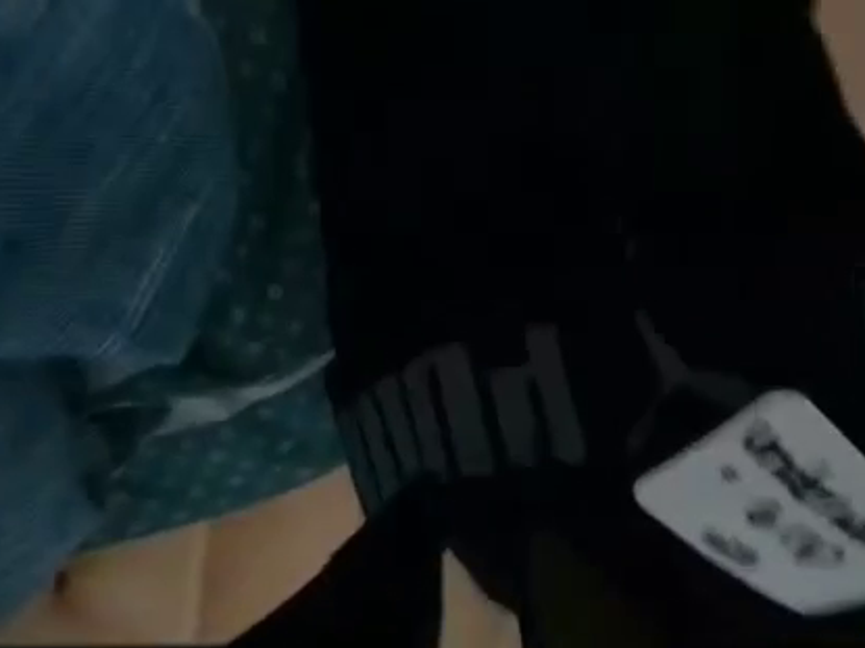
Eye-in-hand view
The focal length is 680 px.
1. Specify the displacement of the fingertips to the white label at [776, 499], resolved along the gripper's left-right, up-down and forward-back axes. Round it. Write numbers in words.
Right five centimetres, down zero centimetres, forward zero centimetres
